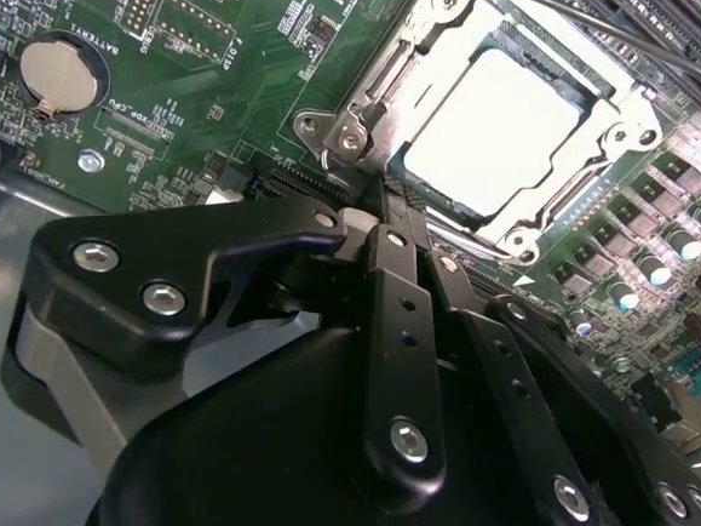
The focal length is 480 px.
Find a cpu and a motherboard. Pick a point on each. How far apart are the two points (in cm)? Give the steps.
Cpu: at (492, 126), depth ≈ 14.4 cm
Motherboard: at (212, 76), depth ≈ 14.0 cm
Difference across the image ≈ 8.4 cm
Depth difference = 14.4 - 14.0 = 0.4 cm
Total distance = sqrt(difference across the image^2 + depth difference^2) = sqrt(8.4^2 + 0.4^2) = 8.4 cm
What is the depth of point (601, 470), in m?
0.089
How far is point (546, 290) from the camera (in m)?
0.192
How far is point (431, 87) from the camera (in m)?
0.138
